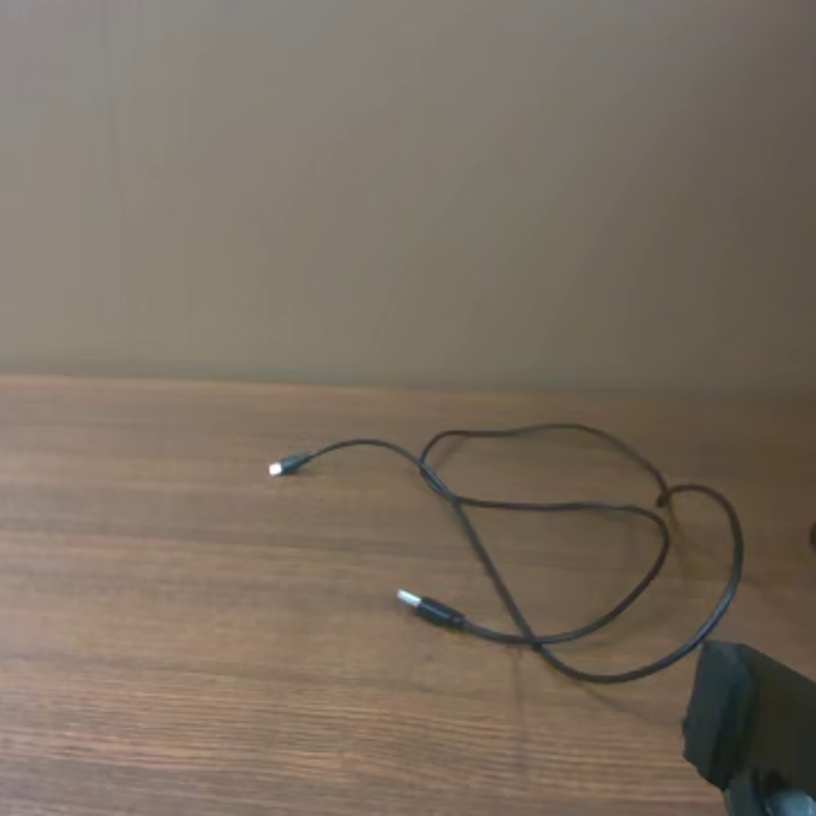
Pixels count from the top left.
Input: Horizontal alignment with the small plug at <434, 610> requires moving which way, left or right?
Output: right
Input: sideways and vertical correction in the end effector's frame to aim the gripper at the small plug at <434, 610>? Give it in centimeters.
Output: right by 4.0, then down by 18.0
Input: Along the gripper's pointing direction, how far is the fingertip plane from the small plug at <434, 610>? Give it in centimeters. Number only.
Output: 22.7
